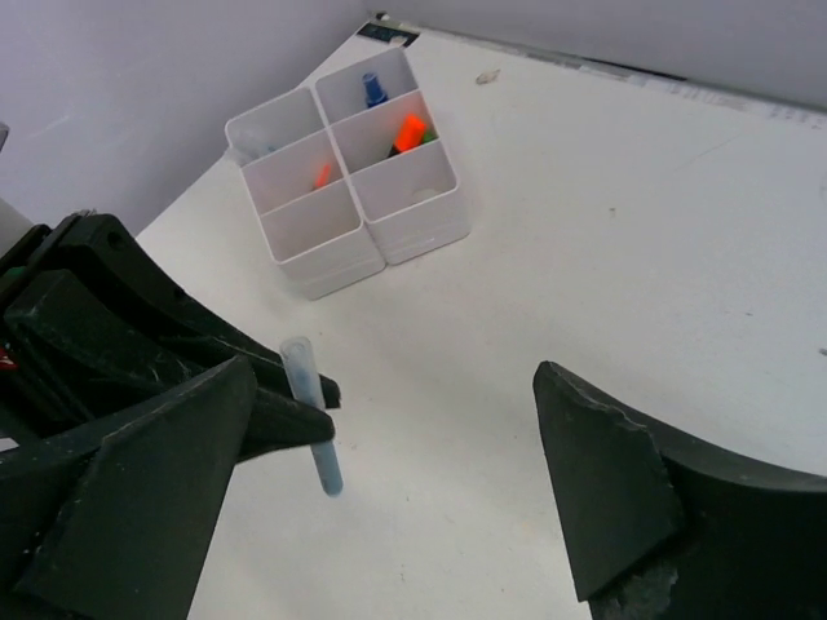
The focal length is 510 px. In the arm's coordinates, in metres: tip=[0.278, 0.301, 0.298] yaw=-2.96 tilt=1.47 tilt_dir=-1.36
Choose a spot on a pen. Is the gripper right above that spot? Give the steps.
Pen: pixel (303, 370)
Where the gripper would land: (508, 538)
Error right in the picture ≈ -0.050 m
Error up in the picture ≈ 0.026 m
Picture right, in the arm's axes = (cos(yaw), sin(yaw)) = (cos(-2.96), sin(-2.96)) = (-0.984, -0.181)
Picture up, in the arm's axes = (-sin(yaw), cos(yaw)) = (0.181, -0.984)
Move = error right × picture right + error up × picture up = -0.050 × (-0.984, -0.181) + 0.026 × (0.181, -0.984) = (0.054, -0.017) m
New position = tip + move = (0.278, 0.301) + (0.054, -0.017) = (0.332, 0.284) m
Distance to move = √(0.054² + (-0.017)²) = 0.057 m
Lined up (within 0.02 m)? 0.057 ≥ 0.02, so no
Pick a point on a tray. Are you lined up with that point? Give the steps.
Tray: pixel (414, 213)
Where the gripper would land: (508, 538)
Error right in the picture ≈ -0.052 m
Error up in the picture ≈ 0.270 m
Picture right, in the arm's axes = (cos(yaw), sin(yaw)) = (cos(-2.96), sin(-2.96)) = (-0.984, -0.181)
Picture up, in the arm's axes = (-sin(yaw), cos(yaw)) = (0.181, -0.984)
Move = error right × picture right + error up × picture up = -0.052 × (-0.984, -0.181) + 0.270 × (0.181, -0.984) = (0.100, -0.256) m
New position = tip + move = (0.278, 0.301) + (0.100, -0.256) = (0.378, 0.045) m
Distance to move = √(0.100² + (-0.256)²) = 0.275 m
Lined up (within 0.02 m)? 0.275 ≥ 0.02, so no
